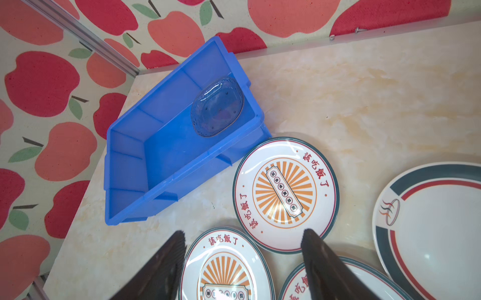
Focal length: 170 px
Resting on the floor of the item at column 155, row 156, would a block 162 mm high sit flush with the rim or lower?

no

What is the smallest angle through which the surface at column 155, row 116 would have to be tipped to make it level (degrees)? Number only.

86

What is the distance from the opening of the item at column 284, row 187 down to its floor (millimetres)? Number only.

13

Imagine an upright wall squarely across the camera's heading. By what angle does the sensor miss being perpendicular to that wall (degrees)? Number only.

31

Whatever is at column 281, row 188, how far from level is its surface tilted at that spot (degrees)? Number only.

1

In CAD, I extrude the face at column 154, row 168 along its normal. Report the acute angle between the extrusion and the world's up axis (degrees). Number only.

1

